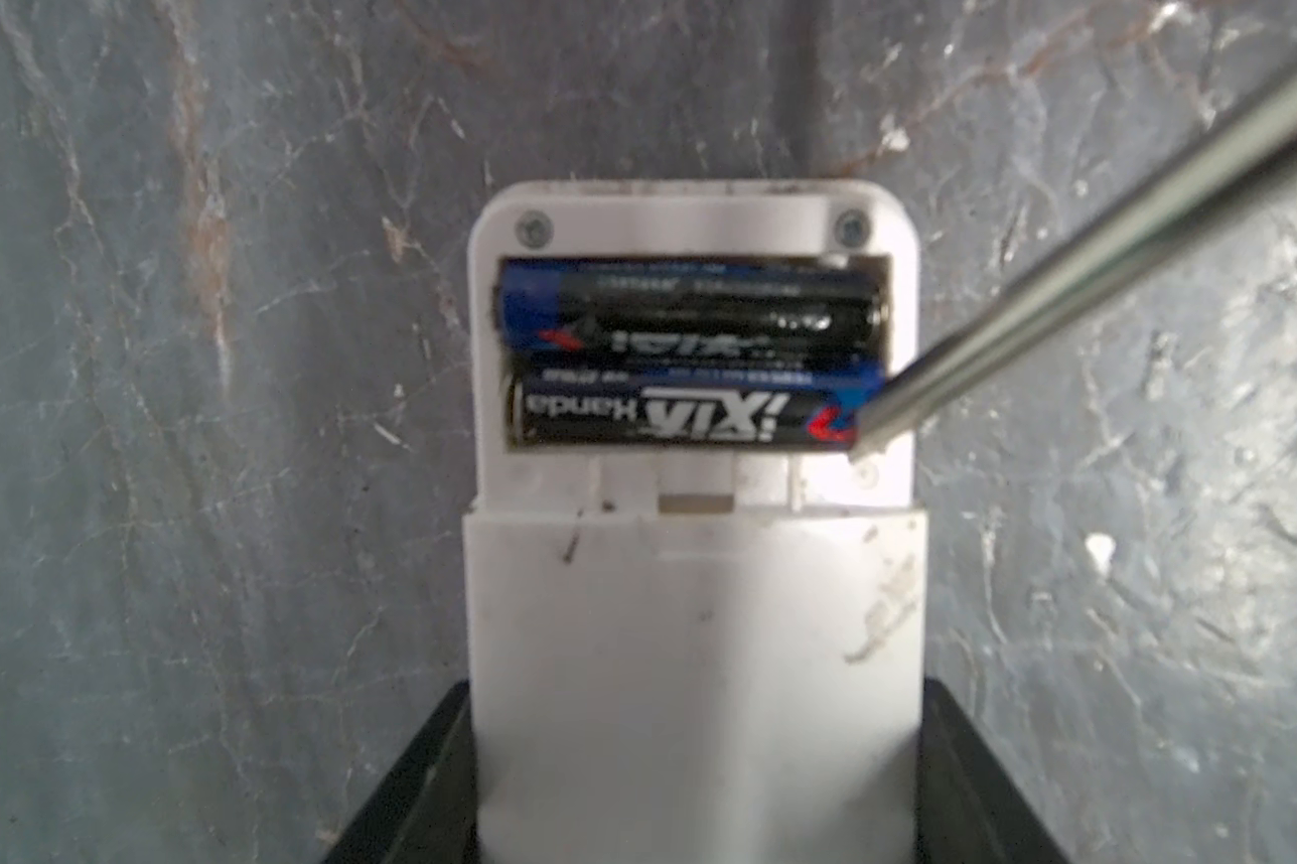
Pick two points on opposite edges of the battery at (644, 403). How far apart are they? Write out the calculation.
Physical span ≈ 4.1 cm
Edge pixels: (512, 402), (861, 405)
Span in pixels = √((861 - 512)² + (405 - 402)²) = 349 px
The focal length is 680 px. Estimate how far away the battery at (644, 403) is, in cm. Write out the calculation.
Depth = focal length × physical span / span in pixels = 680 × 4.1 / 349 = 8.0 cm
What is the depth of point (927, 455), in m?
0.093
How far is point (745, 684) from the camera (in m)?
0.080
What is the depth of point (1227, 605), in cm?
8.6
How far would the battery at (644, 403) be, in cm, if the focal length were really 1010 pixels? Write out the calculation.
Depth = focal length × physical span / span in pixels = 1010 × 4.1 / 349 = 11.9 cm
